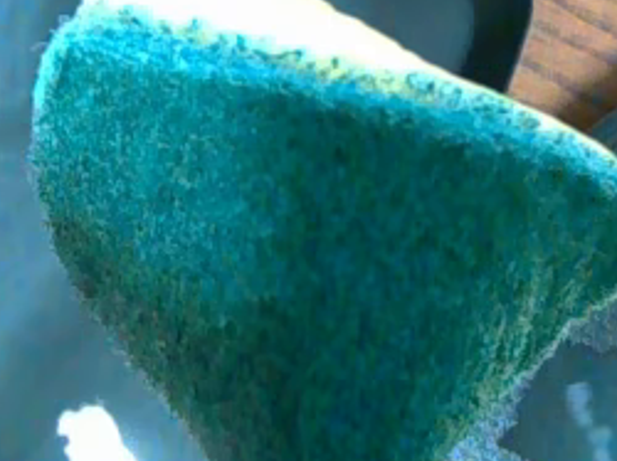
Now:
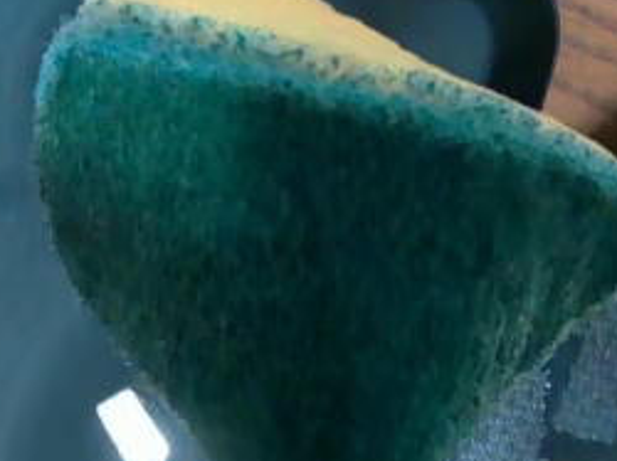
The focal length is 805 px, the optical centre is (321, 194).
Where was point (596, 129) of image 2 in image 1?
[562, 108]
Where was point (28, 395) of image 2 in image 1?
[15, 328]
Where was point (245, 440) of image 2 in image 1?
on the gripper
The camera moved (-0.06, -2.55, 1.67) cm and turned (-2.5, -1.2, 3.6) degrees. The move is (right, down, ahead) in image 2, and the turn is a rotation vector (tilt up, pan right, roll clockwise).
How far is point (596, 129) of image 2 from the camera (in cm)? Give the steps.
Same point in image 1: (562, 108)
Lens distortion: small
Corrected for the turn = (562, 108) rotated by (2.5, 1.2, -3.6) degrees = (575, 56)
Disparity in y = 56 - 129 = -73 px
Pixels from centre = 56 - 194 = -138 px
Depth = (focal length · move down - pixels from centre · move ahead) / disparity = (805 · (-2.55) - (-138) · 1.67) / (-73) = (-2052.75 - (-230.46)) / (-73) = -1822.29 / (-73) = 25.0 cm
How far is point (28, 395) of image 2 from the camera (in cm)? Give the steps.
Same point in image 1: (15, 328)
Lens distortion: small
Corrected for the turn = (15, 328) rotated by (2.5, 1.2, -3.6) degrees = (44, 309)
Disparity in y = 309 - 395 = -86 px
Pixels from centre = 309 - 194 = 115 px
Depth = (focal length · move down - pixels from centre · move ahead) / disparity = (805 · (-2.55) - 115 · 1.67) / (-86) = (-2052.75 - 192.05) / (-86) = -2244.8 / (-86) = 26.1 cm
